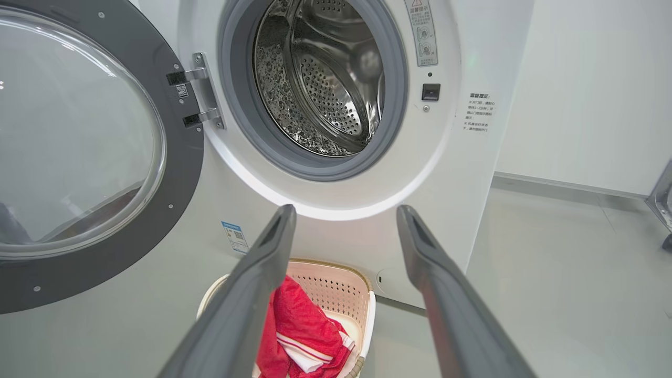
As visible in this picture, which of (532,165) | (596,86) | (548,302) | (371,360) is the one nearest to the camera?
(371,360)

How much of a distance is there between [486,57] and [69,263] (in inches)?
23.15

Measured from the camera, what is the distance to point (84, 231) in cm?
34.6

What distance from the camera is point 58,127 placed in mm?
307

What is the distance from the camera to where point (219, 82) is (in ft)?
1.509

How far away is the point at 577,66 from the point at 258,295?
3.147 feet

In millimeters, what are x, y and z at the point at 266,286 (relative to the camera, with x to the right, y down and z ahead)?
(-21, 25, 79)

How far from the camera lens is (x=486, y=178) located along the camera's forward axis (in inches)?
13.64

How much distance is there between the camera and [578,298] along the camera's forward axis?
1.870 ft

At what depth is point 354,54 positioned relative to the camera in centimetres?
68.3

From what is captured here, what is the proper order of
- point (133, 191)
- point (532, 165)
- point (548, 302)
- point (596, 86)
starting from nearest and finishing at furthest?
point (133, 191) < point (548, 302) < point (596, 86) < point (532, 165)

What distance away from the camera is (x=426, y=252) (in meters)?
0.087

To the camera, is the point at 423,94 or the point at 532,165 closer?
the point at 423,94

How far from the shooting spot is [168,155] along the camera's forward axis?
42.4cm

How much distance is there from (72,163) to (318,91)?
62.6 cm

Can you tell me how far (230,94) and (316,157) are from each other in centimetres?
19.0

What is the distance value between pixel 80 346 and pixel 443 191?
81.8cm

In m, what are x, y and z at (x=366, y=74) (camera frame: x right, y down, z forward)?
(0.084, -0.356, 0.694)

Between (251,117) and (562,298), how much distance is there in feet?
2.593

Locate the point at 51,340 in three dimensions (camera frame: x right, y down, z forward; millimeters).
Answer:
(-656, 313, 556)

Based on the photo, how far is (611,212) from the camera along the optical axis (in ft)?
2.610

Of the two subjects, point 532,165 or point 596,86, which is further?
point 532,165

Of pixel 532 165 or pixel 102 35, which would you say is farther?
pixel 532 165
